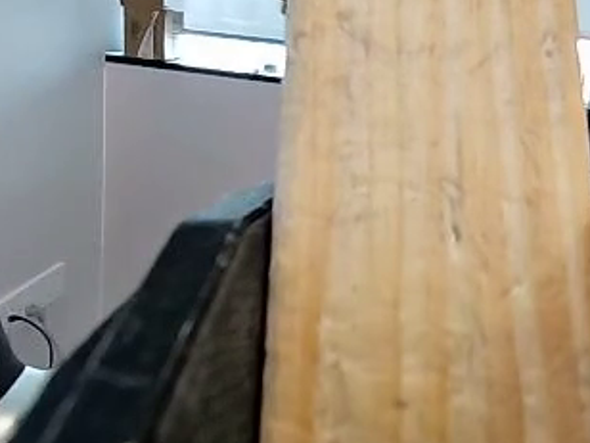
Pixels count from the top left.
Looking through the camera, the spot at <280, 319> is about three inches away.
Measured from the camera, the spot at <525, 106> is three inches away.
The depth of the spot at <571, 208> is three inches.
